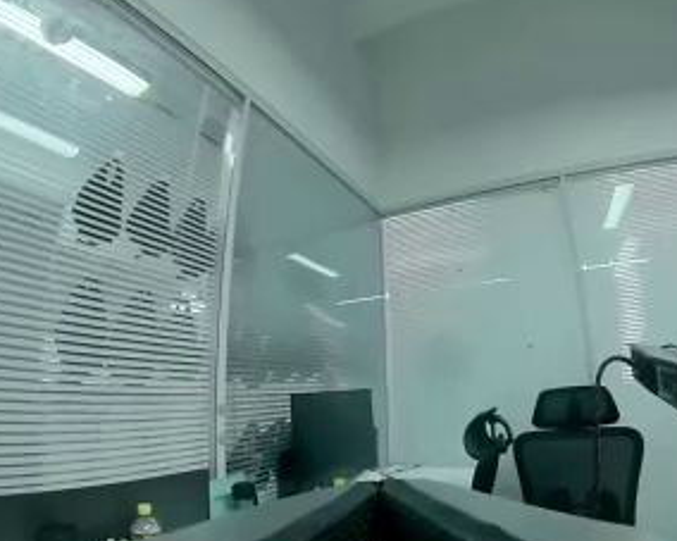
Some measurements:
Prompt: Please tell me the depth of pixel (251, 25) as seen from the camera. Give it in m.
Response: 1.47 m

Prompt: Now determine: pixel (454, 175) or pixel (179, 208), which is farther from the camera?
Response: pixel (454, 175)

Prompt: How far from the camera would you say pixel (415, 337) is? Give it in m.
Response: 2.03 m

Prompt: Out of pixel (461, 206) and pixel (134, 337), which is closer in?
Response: pixel (134, 337)

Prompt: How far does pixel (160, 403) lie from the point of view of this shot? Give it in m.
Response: 0.91 m

